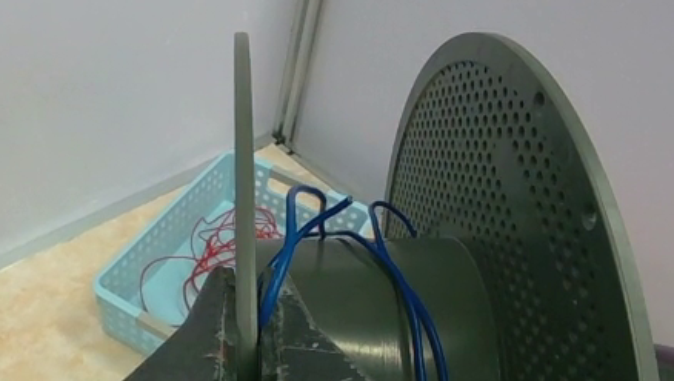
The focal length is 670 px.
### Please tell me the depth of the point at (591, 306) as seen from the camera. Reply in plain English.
From where the picture was taken, the point at (591, 306) is about 4.9 inches away.

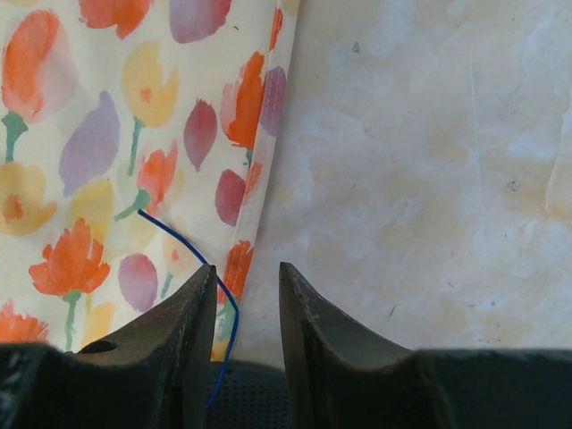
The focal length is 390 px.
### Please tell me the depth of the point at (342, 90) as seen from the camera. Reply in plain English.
From where the picture was taken, the point at (342, 90) is about 6.3 inches away.

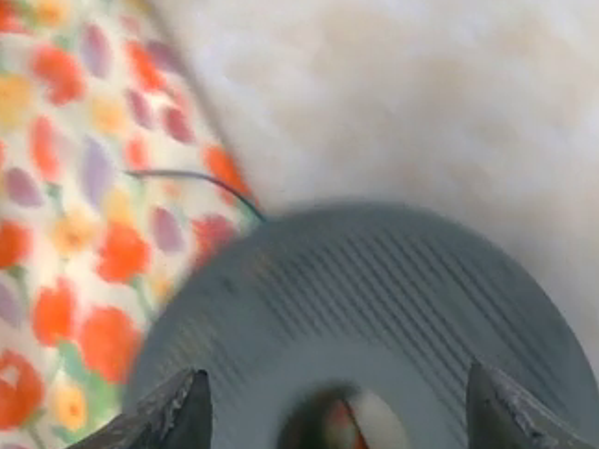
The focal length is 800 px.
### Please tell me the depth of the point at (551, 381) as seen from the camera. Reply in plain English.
From where the picture was taken, the point at (551, 381) is about 10.9 inches away.

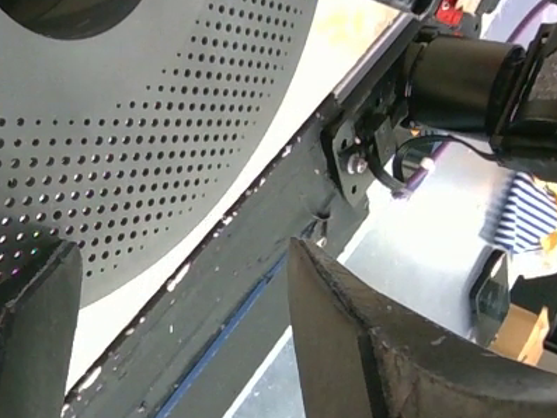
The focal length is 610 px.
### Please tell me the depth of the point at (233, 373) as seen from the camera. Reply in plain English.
From where the picture was taken, the point at (233, 373) is about 14.5 inches away.

